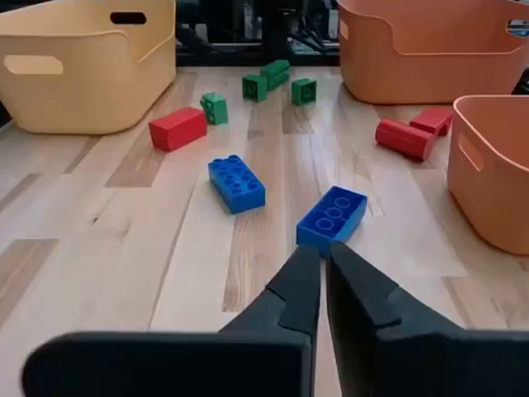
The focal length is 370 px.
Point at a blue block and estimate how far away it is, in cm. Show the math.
Location: (328, 224)
Opposite edges: (316, 206), (350, 237)
Span in pixels = sqrt((350 - 316)^2 + (237 - 206)^2) = 46 px
Physical span ≈ 3.6 cm
Distance = focal length * physical span / span in pixels = 370 * 3.6 / 46 = 29.0 cm
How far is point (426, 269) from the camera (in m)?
0.270
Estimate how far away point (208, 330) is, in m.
0.229
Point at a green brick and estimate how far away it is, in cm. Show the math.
Location: (213, 104)
Opposite edges: (209, 92), (220, 122)
Span in pixels = sqrt((220 - 209)^2 + (122 - 92)^2) = 32 px
Physical span ≈ 4.1 cm
Distance = focal length * physical span / span in pixels = 370 * 4.1 / 32 = 47.4 cm
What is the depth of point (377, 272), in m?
0.082
